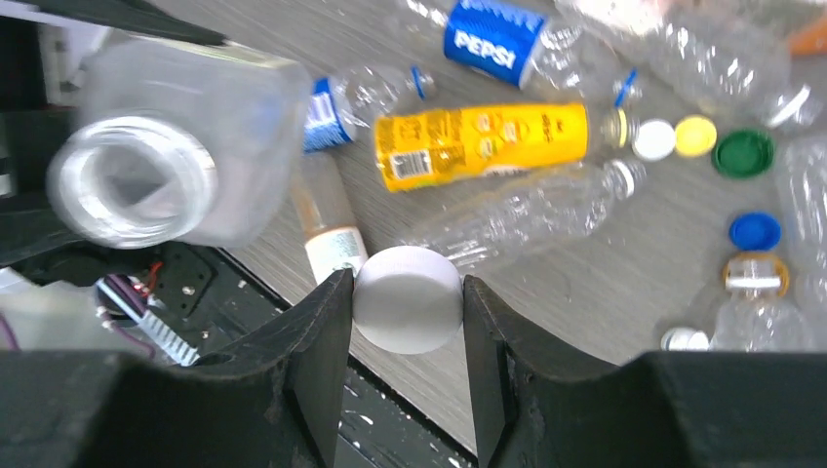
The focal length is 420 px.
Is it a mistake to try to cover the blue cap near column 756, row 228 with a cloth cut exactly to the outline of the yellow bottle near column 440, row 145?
No.
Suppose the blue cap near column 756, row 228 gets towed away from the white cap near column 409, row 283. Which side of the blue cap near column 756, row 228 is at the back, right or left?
Left.
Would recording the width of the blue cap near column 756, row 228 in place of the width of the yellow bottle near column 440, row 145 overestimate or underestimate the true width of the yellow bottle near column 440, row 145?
Underestimate.
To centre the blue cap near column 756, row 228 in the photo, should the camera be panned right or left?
Right.
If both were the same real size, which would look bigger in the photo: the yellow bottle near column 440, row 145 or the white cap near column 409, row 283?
The white cap.
